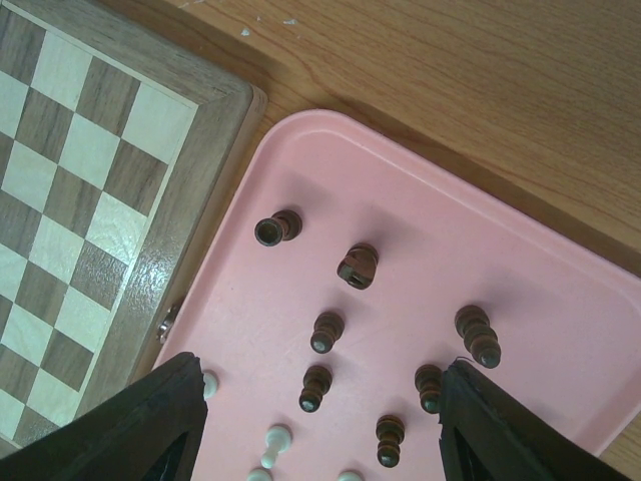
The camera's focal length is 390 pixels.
Input: How far into the scene is the point at (x=74, y=261), counting from the camera (mm)?
Output: 220 mm
Input: How far into the scene is the point at (x=231, y=34), counting from the camera (mm)?
Output: 205 mm
Input: How far into the scene is the point at (x=217, y=437), counting from the camera (mm)?
Output: 246 mm
Input: How far into the scene is the point at (x=437, y=263), counting from the camera (mm)?
Output: 200 mm
Input: How far into the scene is the point at (x=204, y=439), counting from the camera (mm)?
Output: 248 mm
Input: How far into the scene is the point at (x=572, y=312), counting from the camera (mm)?
Output: 191 mm
